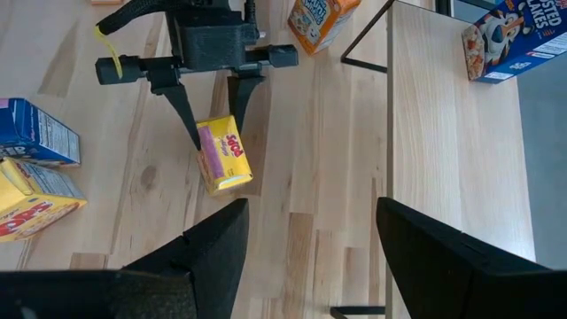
Check whether the distance from the camera to the spot at (415, 145) exceeds 40 cm.
[A] Yes
[B] No
Answer: [B] No
How far is the spot at (190, 233) from me, looking through this camera?
[A] 8 cm
[B] 13 cm
[C] 22 cm
Answer: [A] 8 cm
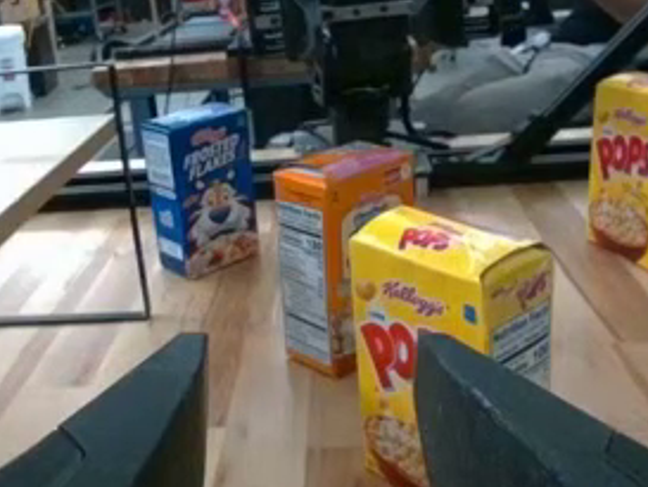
Check whether the distance from the camera to the spot at (91, 426) exceeds 10 cm.
[A] Yes
[B] No
Answer: [B] No
How far is the spot at (461, 286) from me, looking through this camera?
[A] 80 cm
[B] 48 cm
[C] 29 cm
Answer: [C] 29 cm
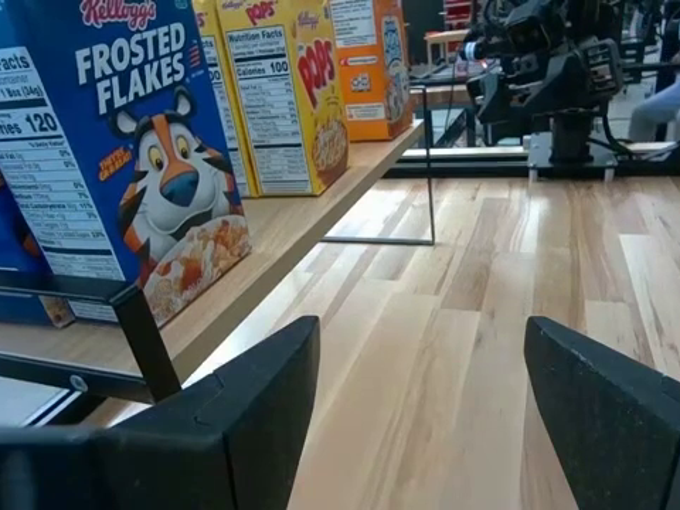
Check whether the distance from the camera to the spot at (322, 312) exceeds 20 cm.
[A] Yes
[B] No
Answer: [A] Yes
How far is the spot at (676, 63) from me, looking through this camera?
[A] 552 cm
[B] 282 cm
[C] 73 cm
[D] 144 cm
Answer: [D] 144 cm
